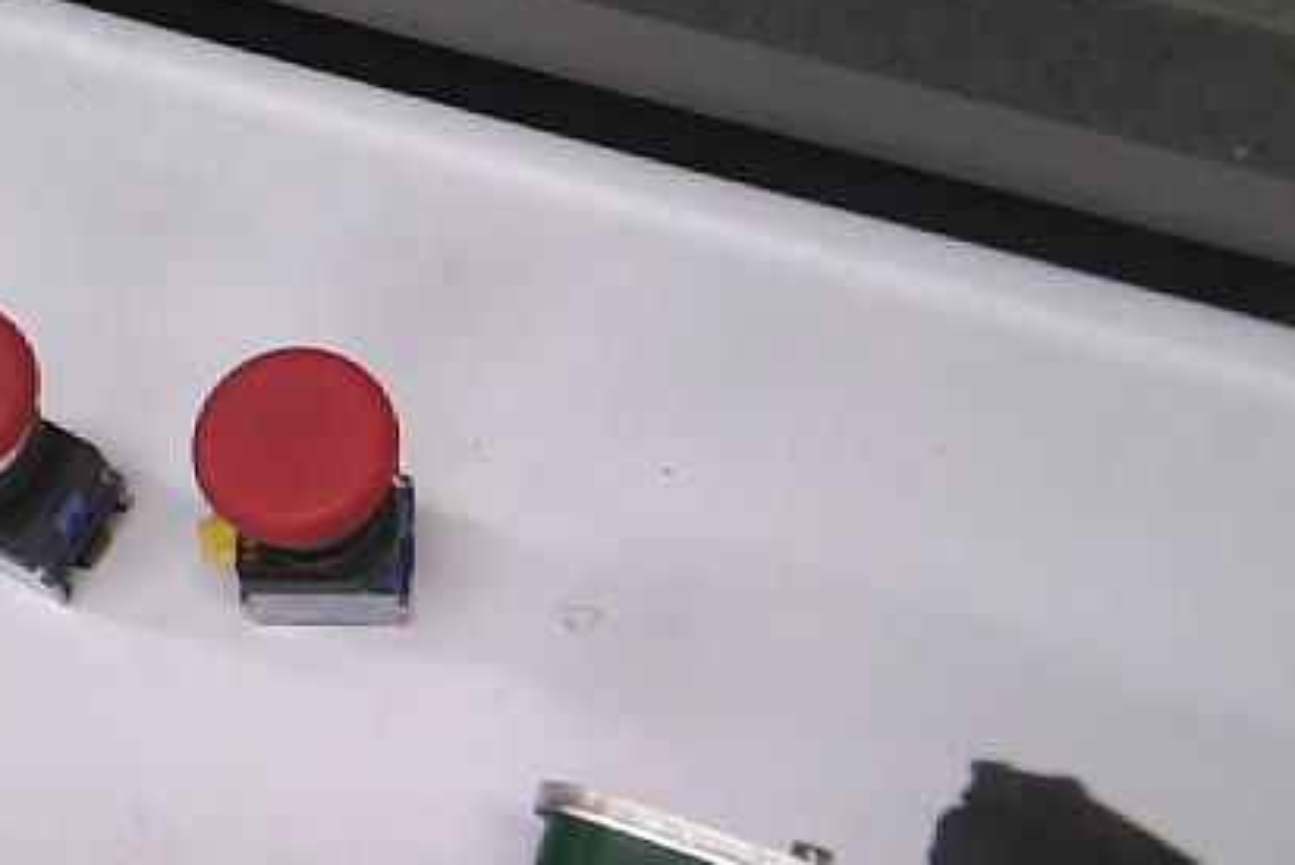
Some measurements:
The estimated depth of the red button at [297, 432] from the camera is 28.0 cm.
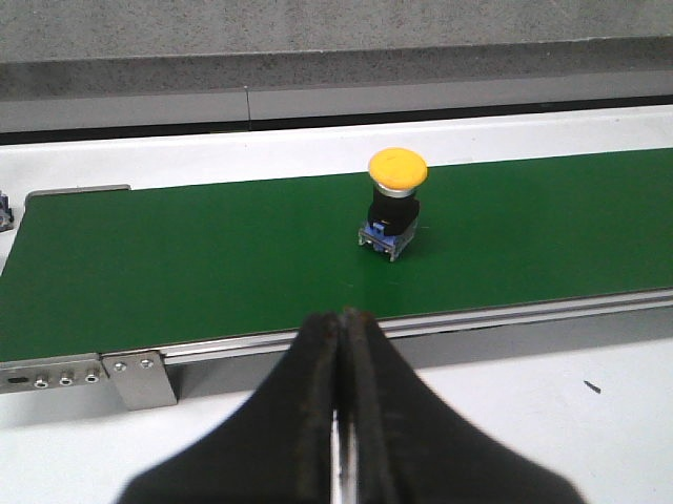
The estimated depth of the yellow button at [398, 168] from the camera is 32.2 cm.
